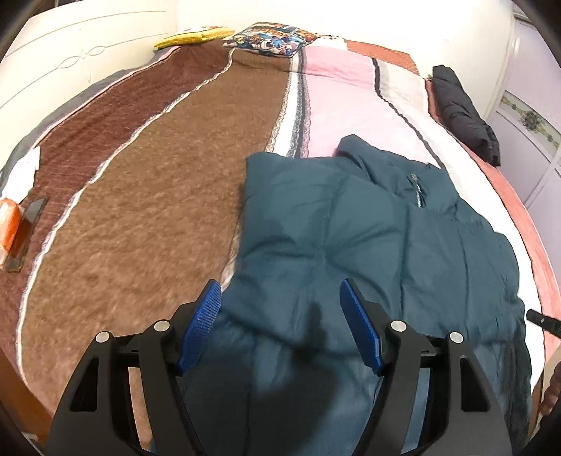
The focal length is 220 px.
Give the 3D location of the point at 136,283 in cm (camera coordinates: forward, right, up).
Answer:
(18.1, -14.3, -5.2)

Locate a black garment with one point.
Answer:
[463,116]

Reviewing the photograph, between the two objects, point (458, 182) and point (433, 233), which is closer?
point (433, 233)

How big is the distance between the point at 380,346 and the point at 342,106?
0.65m

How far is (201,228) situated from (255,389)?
0.17 m

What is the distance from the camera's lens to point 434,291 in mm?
157

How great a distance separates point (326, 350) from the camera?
0.472 feet

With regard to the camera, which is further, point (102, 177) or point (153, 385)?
point (102, 177)

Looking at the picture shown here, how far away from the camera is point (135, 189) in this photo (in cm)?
25.5

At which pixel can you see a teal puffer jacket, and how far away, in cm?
(368, 228), 18.5 cm

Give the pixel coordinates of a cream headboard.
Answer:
(70, 63)

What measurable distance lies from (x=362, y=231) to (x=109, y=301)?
258mm

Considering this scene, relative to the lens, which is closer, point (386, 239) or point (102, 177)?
point (386, 239)

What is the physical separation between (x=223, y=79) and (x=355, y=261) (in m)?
0.77

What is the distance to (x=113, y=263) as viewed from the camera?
18.8 centimetres

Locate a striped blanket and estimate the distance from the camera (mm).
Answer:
(158,210), 238 mm

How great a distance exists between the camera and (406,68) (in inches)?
32.91

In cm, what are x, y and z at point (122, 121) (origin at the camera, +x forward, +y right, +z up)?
(38.1, -38.5, 27.0)

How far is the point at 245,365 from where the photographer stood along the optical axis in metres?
0.14

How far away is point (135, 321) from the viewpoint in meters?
0.16

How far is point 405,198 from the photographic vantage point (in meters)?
0.28
